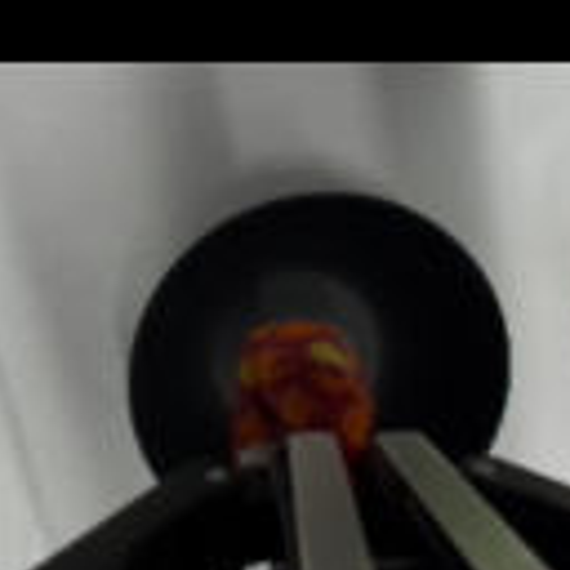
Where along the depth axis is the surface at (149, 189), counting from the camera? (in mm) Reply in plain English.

The surface at (149, 189) lies at roughly 285 millimeters from the camera.

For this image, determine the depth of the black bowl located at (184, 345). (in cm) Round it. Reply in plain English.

Along the camera's viewing axis, the black bowl located at (184, 345) is 27 centimeters out.

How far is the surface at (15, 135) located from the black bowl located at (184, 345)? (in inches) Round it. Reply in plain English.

The straight-line distance between the surface at (15, 135) and the black bowl located at (184, 345) is 5 inches.

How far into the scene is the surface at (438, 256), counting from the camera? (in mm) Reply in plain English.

In this image, the depth of the surface at (438, 256) is roughly 263 millimeters.

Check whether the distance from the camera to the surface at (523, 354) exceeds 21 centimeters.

yes

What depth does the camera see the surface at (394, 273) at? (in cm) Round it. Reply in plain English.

The surface at (394, 273) sits 29 centimeters from the camera.

